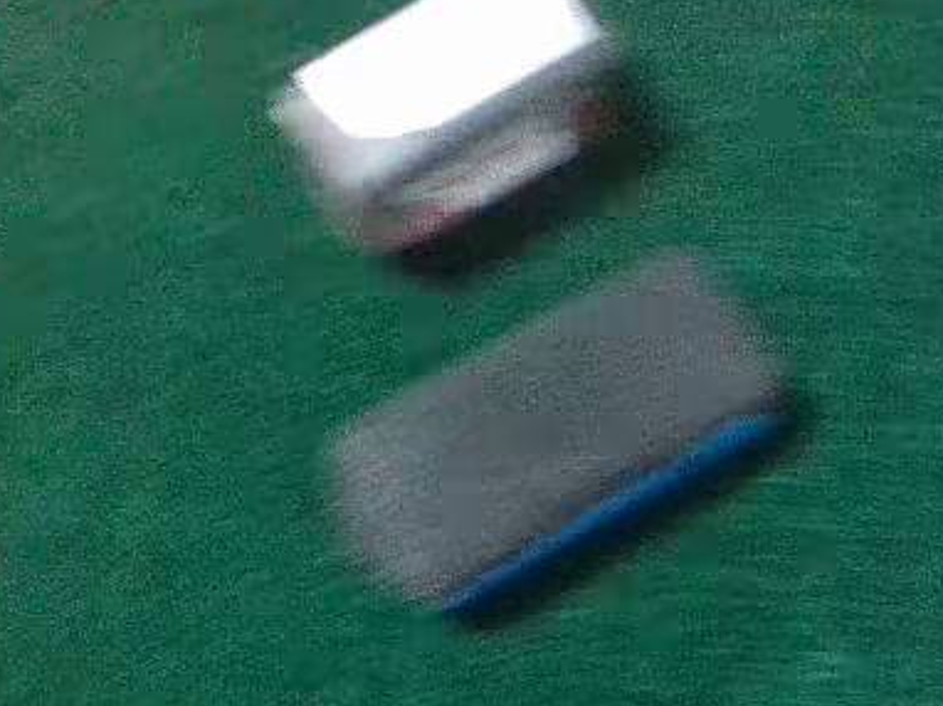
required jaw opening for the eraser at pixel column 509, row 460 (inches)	2.3
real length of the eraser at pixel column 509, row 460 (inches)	4.7
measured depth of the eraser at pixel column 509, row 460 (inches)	15.3
